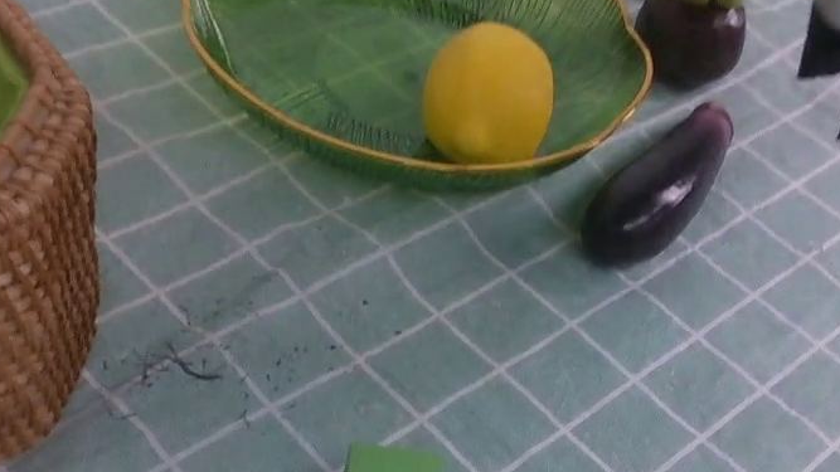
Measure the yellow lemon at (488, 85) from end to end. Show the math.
Actual size ≈ 6.9 cm
Endpoints: (488, 22), (488, 164)
Size in pixels = 164 - 22 = 142 px
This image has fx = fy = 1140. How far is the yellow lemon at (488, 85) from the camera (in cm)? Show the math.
Depth = focal length * actual size / size in pixels = 1140 * 6.9 / 142 = 55.4 cm
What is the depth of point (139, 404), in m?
0.47
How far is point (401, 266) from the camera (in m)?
0.56
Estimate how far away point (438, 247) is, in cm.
57.6
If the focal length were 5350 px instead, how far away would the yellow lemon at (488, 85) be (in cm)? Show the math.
Depth = focal length * actual size / size in pixels = 5350 * 6.9 / 142 = 260.0 cm
